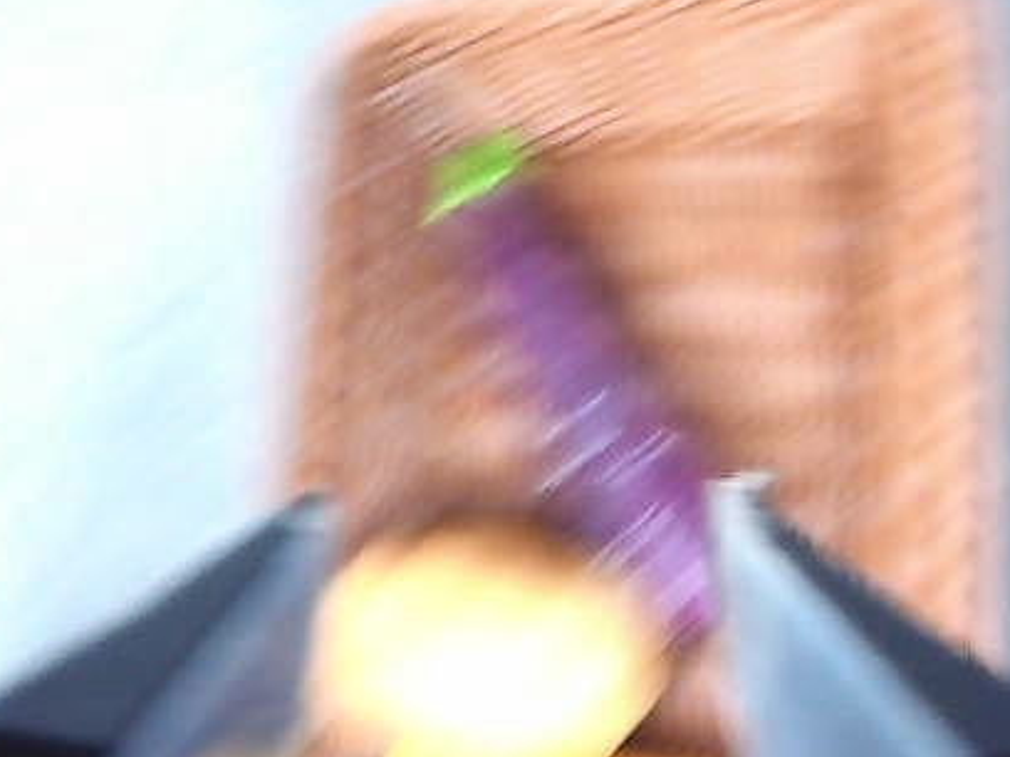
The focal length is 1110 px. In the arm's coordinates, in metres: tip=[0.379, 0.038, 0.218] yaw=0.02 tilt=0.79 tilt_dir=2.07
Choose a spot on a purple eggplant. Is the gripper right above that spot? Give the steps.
Purple eggplant: at (625, 471)
Where the gripper would land: (846, 600)
Error right in the picture ~ -0.044 m
Error up in the picture ~ 0.030 m
Picture right, in the arm's axes = (cos(yaw), sin(yaw)) = (cos(0.02), sin(0.02)) = (1.000, 0.020)
Picture up, in the arm's axes = (-sin(yaw), cos(yaw)) = (-0.020, 1.000)
Move = error right * picture right + error up * picture up = -0.044 * (1.000, 0.020) + 0.030 * (-0.020, 1.000) = (-0.045, 0.029) m
Target = tip + move = (0.379, 0.038) + (-0.045, 0.029) = (0.334, 0.067) m
Distance to move = sqrt((-0.045)**2 + 0.029**2) = 0.054 m
Lined up (within 0.02 m)? 0.054 >= 0.02, so no
